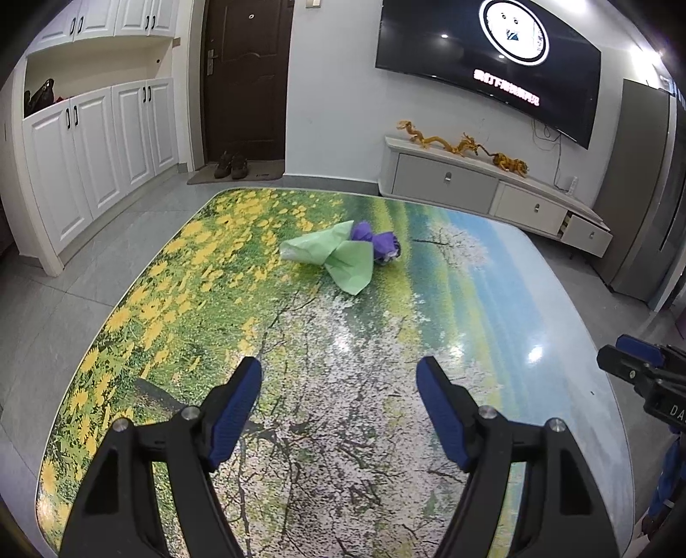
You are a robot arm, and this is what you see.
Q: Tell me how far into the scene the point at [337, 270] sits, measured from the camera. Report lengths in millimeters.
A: 251 mm
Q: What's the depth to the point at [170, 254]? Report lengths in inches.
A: 11 in
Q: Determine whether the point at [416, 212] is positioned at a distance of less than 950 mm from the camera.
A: yes
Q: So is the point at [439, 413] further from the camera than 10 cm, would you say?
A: no
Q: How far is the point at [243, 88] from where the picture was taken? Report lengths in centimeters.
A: 159 cm
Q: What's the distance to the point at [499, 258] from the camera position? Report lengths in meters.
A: 0.33 m
